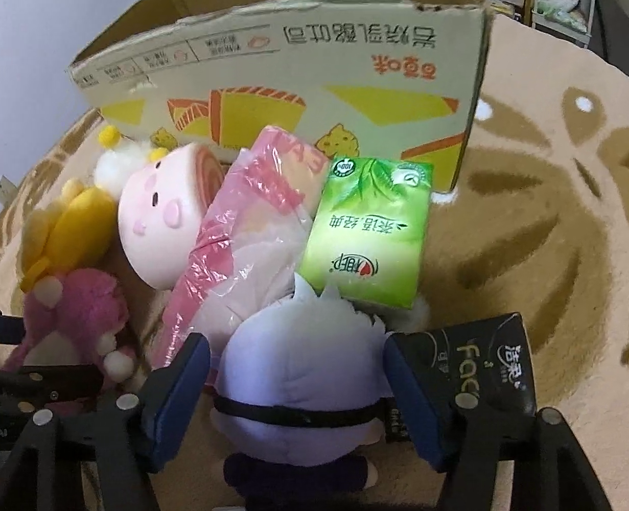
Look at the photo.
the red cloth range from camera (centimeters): not in this picture
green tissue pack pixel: column 370, row 235
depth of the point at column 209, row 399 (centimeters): 14.0
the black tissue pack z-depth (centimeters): 10.7
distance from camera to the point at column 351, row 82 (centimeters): 11.7
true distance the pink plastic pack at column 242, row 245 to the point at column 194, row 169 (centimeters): 5.0
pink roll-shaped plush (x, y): column 160, row 214
